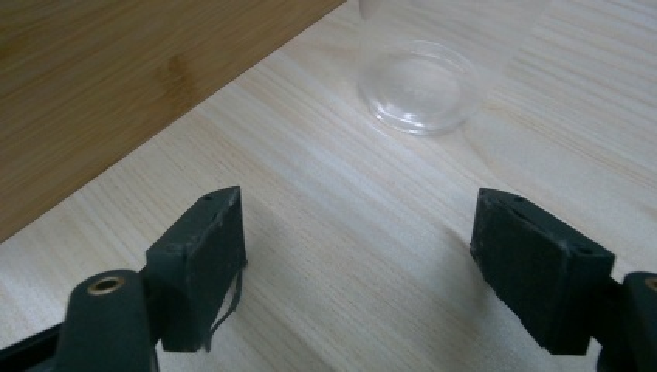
Q: Need to know the nearer one: the point at (200, 110) or the point at (68, 98).
A: the point at (68, 98)
Q: Find the depth of the point at (487, 144). I need it in centimeters. No need to be exact.
A: 13 centimeters
Q: How much farther than the point at (186, 313) is the point at (442, 344) from the camera? I need it in centimeters. No need to be exact.
A: 3 centimeters
Q: how far apart the point at (68, 98) and the point at (442, 344)
I need it in centimeters. No need to be exact.
A: 13 centimeters
Q: From the camera, how far is the point at (560, 92)? I need it in centimeters. No need to be exact.
A: 14 centimeters
Q: What depth would a depth sensor at the camera report for the point at (527, 189)? I need it in centimeters. No need to be exact.
A: 12 centimeters
